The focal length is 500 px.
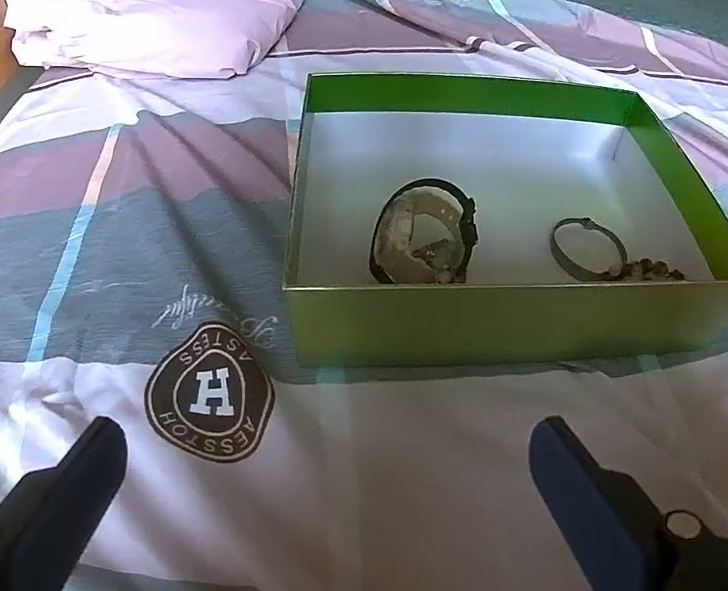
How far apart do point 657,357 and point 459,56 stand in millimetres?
408

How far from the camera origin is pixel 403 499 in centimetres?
23.0

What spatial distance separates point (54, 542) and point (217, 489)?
170 mm

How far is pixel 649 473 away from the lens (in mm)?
232

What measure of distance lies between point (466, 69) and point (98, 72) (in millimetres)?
444

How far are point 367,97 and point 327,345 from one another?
0.669ft

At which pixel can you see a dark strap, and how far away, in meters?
(470, 230), 0.289 meters

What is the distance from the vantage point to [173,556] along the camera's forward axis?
20.4 centimetres

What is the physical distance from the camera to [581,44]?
574 millimetres

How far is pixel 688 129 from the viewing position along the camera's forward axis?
41.9cm

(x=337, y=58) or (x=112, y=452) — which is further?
(x=337, y=58)

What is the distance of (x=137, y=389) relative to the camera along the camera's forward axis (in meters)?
0.262

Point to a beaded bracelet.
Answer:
(645, 270)

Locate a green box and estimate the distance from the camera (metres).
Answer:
(496,322), 0.240 metres

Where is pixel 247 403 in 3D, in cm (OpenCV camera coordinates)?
(-6.2, 5.8, 25.8)

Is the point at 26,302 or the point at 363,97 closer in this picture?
the point at 26,302

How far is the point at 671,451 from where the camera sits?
9.44 inches

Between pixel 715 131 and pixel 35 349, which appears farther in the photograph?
pixel 715 131

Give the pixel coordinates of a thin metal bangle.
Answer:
[586, 246]

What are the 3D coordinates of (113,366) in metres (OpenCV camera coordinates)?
(-0.150, 0.044, 0.270)

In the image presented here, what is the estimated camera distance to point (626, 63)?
1.793 feet
